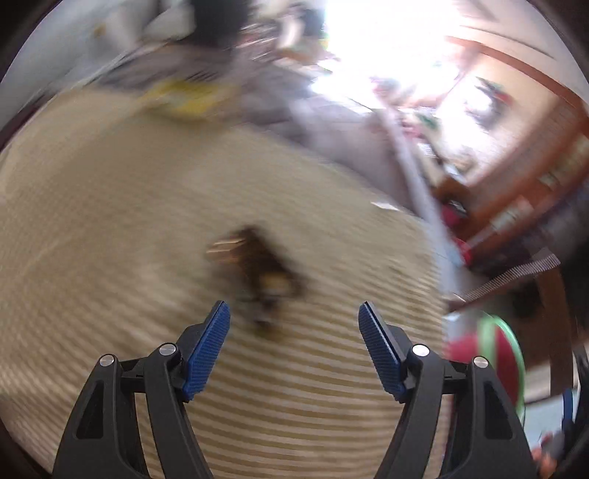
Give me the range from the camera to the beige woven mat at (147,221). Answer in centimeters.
The camera is 15.9 cm from the beige woven mat at (147,221).
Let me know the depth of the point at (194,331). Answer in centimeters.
It's roughly 8.3 cm from the lens.
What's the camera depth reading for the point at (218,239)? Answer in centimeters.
About 17.9 cm from the camera.
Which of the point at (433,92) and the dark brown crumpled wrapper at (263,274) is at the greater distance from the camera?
The more distant is the point at (433,92).
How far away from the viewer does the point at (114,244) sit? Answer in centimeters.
13.8 cm from the camera.
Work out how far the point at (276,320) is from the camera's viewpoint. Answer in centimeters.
Around 16.6 cm.
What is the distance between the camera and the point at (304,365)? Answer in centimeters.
I'd estimate 15.6 cm.
